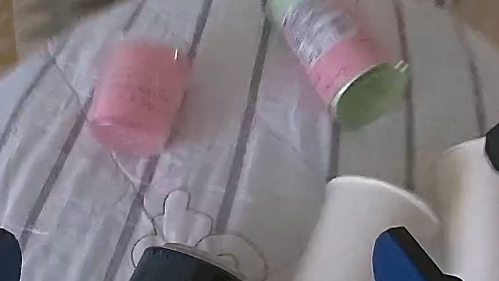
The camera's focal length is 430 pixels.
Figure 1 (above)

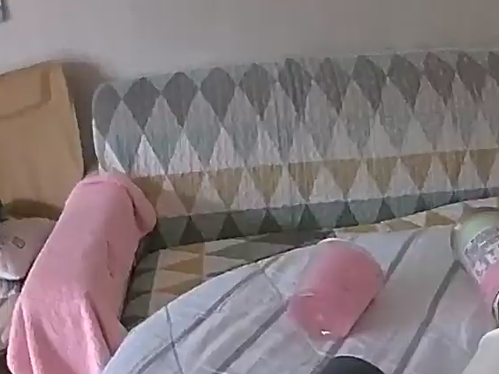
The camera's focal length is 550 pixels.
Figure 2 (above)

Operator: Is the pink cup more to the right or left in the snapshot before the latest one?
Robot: Left.
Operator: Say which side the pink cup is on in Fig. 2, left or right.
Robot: Right.
